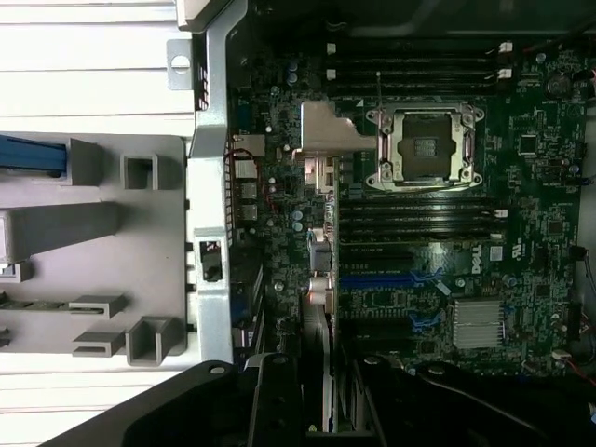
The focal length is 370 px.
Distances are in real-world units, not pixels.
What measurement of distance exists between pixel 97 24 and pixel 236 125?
16.1cm

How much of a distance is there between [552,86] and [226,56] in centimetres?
28.7

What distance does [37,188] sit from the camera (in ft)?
1.089

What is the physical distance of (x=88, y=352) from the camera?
326mm

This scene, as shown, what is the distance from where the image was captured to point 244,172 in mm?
291

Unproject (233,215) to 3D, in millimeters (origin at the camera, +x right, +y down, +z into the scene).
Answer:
(-50, -10, 290)

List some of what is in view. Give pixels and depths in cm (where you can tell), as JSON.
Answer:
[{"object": "card", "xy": [321, 307]}, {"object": "empty cpu socket", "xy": [424, 148], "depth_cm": 31.4}]

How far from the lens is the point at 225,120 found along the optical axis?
0.600 feet

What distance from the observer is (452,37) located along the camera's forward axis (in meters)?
0.303

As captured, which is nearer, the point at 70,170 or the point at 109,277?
the point at 70,170

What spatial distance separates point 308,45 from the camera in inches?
11.97

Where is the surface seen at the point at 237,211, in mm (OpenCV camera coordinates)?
(-49, -13, 301)

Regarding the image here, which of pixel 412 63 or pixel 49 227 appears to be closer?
pixel 49 227

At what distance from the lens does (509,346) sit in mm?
339

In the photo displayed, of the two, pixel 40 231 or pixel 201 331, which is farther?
pixel 40 231

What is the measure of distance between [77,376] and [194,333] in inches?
4.92

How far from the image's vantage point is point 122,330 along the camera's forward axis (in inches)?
13.67

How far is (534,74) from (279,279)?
0.283 meters
